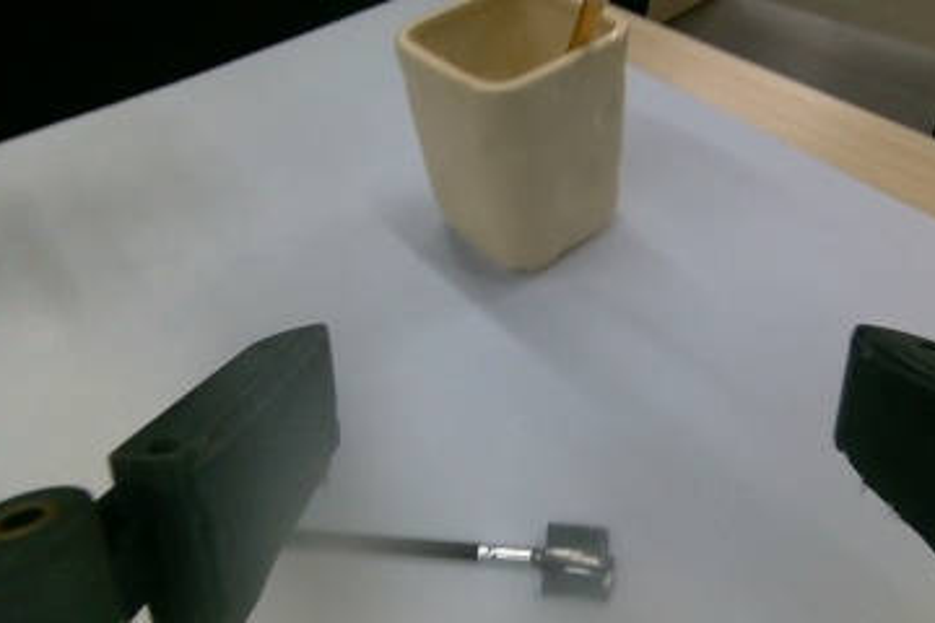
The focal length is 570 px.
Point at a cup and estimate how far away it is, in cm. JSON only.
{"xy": [515, 99], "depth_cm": 21.9}
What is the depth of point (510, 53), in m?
0.29
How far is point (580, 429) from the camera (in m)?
0.24
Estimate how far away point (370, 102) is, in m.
0.42
